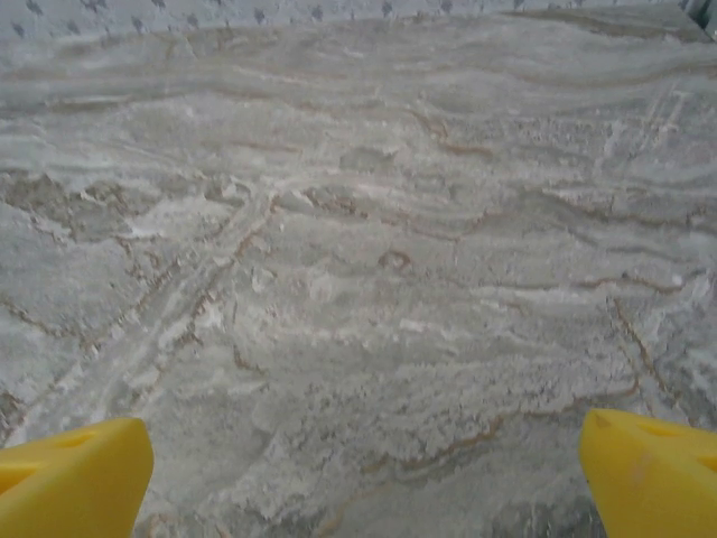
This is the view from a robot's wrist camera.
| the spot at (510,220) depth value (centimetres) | 21.6 |
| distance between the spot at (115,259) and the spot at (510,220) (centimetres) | 19.7 |
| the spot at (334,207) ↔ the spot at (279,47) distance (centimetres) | 19.0 |
